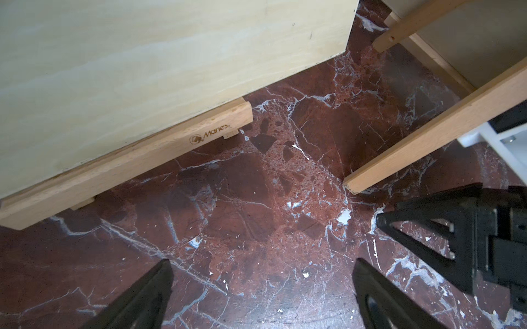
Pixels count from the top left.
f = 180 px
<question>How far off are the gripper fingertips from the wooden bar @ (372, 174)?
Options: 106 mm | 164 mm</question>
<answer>164 mm</answer>
